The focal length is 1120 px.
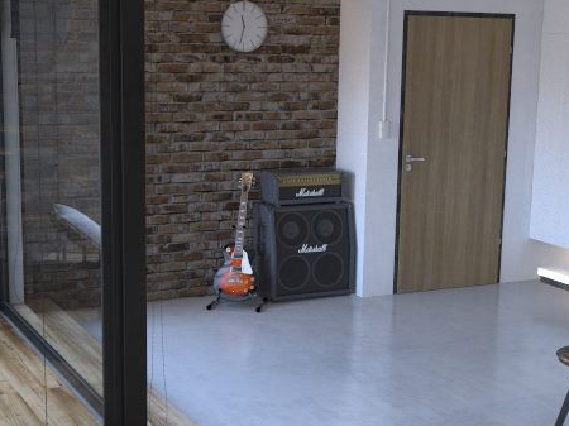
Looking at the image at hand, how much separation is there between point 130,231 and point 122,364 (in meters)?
0.59

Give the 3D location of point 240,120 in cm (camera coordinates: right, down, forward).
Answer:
(-32, -67, 826)

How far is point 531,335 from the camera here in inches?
293

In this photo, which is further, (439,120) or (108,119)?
(439,120)

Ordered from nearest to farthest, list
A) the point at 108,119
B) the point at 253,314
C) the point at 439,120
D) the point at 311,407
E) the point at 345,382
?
1. the point at 108,119
2. the point at 311,407
3. the point at 345,382
4. the point at 253,314
5. the point at 439,120

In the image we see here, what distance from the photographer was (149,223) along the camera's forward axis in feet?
26.5

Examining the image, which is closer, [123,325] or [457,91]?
[123,325]

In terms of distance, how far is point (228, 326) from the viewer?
24.8 ft

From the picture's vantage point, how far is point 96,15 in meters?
4.61

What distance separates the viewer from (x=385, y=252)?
27.7 feet

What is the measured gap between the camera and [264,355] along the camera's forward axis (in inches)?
272

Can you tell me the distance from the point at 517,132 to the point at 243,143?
2.21 m

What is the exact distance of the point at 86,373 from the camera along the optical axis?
4.85m

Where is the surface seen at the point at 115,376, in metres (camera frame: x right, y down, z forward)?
(-0.73, 0.70, 4.84)

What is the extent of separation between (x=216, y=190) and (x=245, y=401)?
8.21 feet

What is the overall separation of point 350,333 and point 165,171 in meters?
1.80

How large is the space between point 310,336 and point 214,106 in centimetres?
190

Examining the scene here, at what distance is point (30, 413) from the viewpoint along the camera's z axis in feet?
15.9

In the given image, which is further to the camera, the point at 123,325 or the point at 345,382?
the point at 345,382

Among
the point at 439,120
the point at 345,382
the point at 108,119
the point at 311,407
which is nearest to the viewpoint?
the point at 108,119

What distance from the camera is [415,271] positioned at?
8.58 meters

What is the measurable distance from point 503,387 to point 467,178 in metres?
2.62

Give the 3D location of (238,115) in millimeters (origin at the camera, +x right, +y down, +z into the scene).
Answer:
(-335, -710, 8244)
